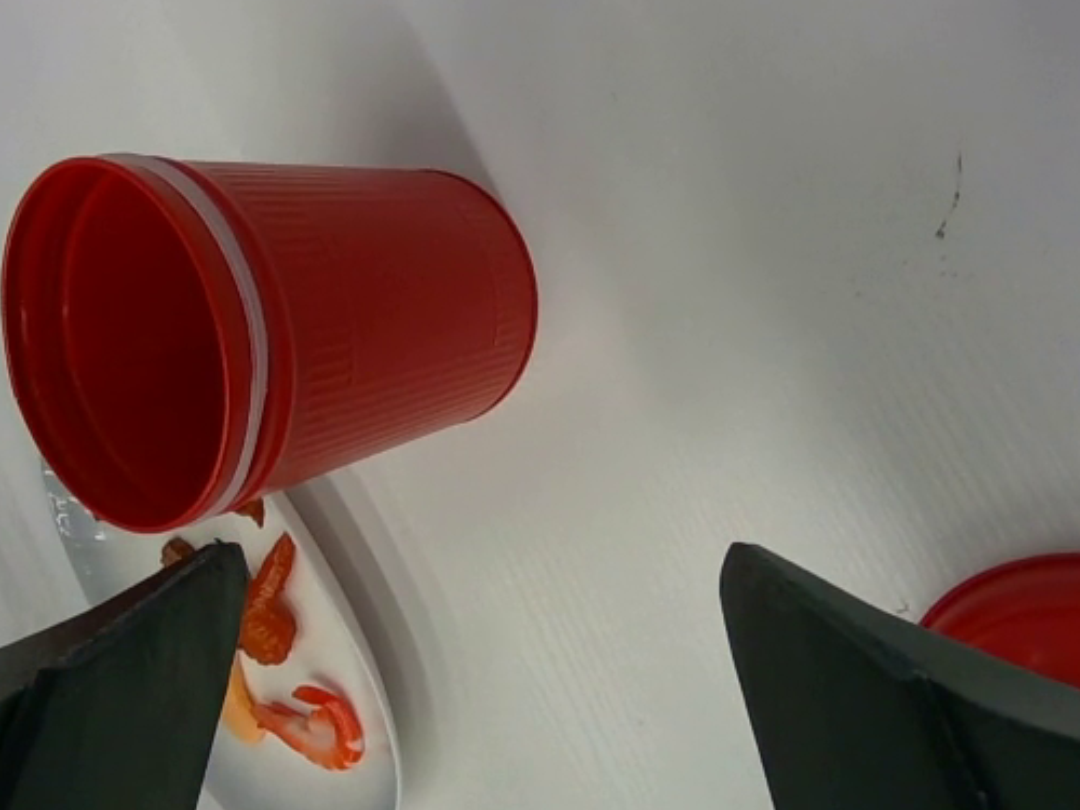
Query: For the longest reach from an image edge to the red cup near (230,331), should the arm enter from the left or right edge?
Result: right
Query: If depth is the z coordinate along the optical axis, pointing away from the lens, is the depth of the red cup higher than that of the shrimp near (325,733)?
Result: no
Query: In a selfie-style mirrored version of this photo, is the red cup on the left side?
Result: no
